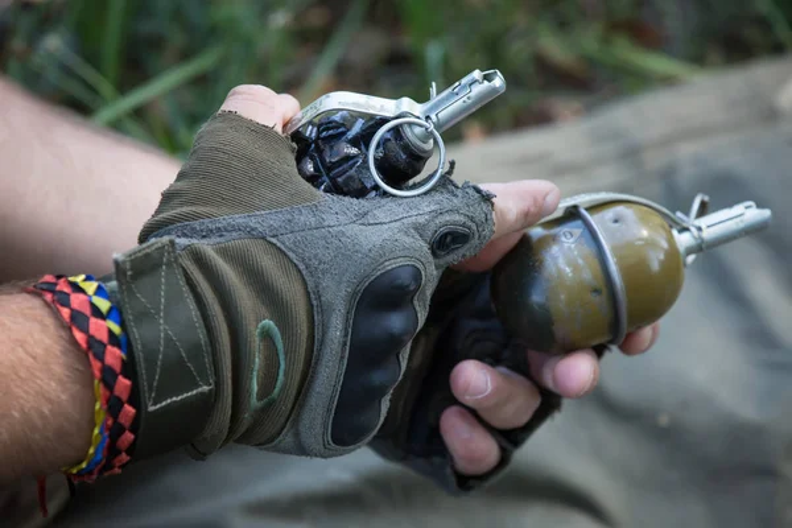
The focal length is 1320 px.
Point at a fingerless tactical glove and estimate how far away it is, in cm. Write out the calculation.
Position in the image: (279, 297)
Edges: (136, 382), (474, 186)
Apparent span = √((474 - 136)² + (382 - 186)²) = 391 px
Real span ≈ 15.3 cm
Distance = focal length × real span / apparent span = 1320 × 15.3 / 391 = 51.7 cm
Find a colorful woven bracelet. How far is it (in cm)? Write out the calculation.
Position in the image: (104, 370)
Edges: (81, 275), (115, 473)
Apparent span = √((115 - 81)² + (473 - 275)²) = 201 px
Real span ≈ 7.3 cm
Distance = focal length × real span / apparent span = 1320 × 7.3 / 201 = 47.9 cm
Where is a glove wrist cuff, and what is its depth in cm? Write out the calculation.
Position in the image: (164, 347)
Edges: (151, 242), (180, 445)
Apparent span = √((180 - 151)² + (445 - 242)²) = 205 px
Real span ≈ 7.5 cm
Distance = focal length × real span / apparent span = 1320 × 7.5 / 205 = 48.3 cm
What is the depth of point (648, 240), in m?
0.583
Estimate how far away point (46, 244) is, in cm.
72.5
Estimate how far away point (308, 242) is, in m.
0.516
